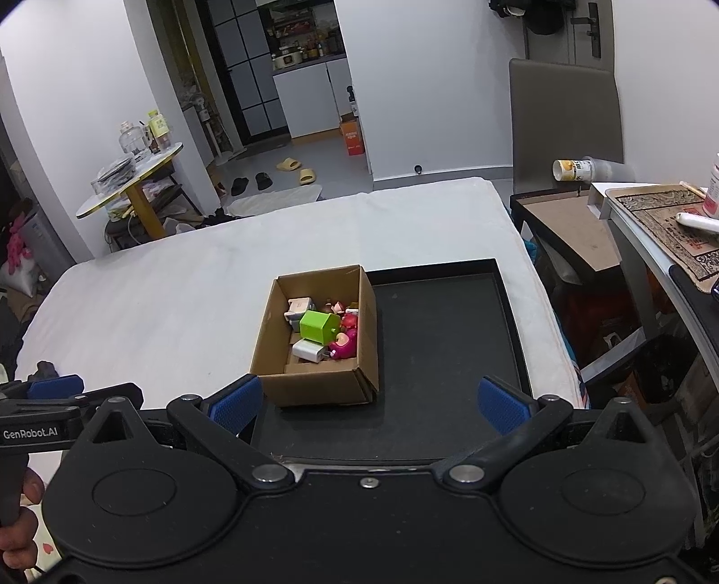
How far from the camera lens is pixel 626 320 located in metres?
0.675

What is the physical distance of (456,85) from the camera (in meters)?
1.373

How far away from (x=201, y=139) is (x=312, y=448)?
331.6 centimetres

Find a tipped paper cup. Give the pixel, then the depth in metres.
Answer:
(573,169), 0.740 metres

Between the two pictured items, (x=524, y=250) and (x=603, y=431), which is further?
(x=524, y=250)

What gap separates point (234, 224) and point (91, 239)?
127.9 cm

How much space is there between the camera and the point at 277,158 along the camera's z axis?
8.523 feet

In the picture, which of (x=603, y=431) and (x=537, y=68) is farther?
(x=537, y=68)

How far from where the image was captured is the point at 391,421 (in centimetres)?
43.4

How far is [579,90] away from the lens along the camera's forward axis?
2.204 ft

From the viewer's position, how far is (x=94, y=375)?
60.1cm

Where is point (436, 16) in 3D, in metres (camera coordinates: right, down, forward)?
(0.310, -1.312, 1.121)

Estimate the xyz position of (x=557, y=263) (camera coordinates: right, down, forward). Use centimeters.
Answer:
(37.9, -6.9, 59.8)

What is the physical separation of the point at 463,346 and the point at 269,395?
29.4 cm

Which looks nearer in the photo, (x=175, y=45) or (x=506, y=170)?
(x=506, y=170)

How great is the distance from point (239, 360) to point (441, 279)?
0.391 meters

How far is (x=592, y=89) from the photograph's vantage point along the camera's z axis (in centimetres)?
66.2

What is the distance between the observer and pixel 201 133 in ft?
8.953
